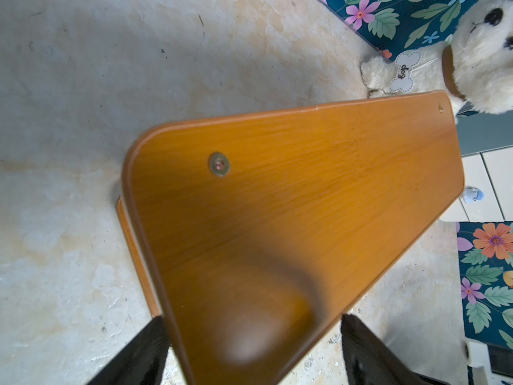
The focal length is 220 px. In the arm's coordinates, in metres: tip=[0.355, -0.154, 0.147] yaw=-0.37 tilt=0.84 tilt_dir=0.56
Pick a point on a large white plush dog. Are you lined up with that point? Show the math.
Large white plush dog: at (498, 64)
Going straight down, the gripper lands at: (259, 326)
Error right in the picture ≈ 0.330 m
Error up in the picture ≈ 0.237 m
Picture right, in the arm's axes = (cos(yaw), sin(yaw)) = (cos(-0.37), sin(-0.37)) = (0.932, -0.362)
Picture up, in the arm's axes = (-sin(yaw), cos(yaw)) = (0.362, 0.932)
Move = error right · picture right + error up · picture up = 0.330 · (0.932, -0.362) + 0.237 · (0.362, 0.932) = (0.393, 0.101) m
New position = tip + move = (0.355, -0.154) + (0.393, 0.101) = (0.748, -0.053) m
Length of the move = √(0.393² + 0.101²) = 0.406 m
Lined up (within 0.02 m)? 0.406 ≥ 0.02, so no
